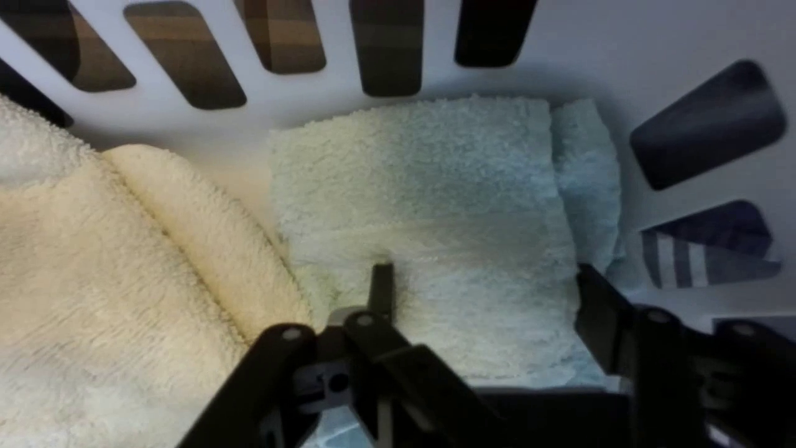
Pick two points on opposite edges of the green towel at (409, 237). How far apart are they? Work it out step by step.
Real size ≈ 11.7 cm
Edge pixels: (282, 234), (615, 243)
Apparent size = √((615 − 282)² + (243 − 234)²) = 333 px
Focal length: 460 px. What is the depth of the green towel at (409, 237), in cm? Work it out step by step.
Depth = focal length × real size ÷ apparent size = 460 × 11.7 ÷ 333 = 16.2 cm
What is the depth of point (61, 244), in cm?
14.9
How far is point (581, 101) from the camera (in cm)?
15.0
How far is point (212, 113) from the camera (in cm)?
16.8
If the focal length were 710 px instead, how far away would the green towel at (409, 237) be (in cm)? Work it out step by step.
Depth = focal length × real size ÷ apparent size = 710 × 11.7 ÷ 333 = 24.9 cm
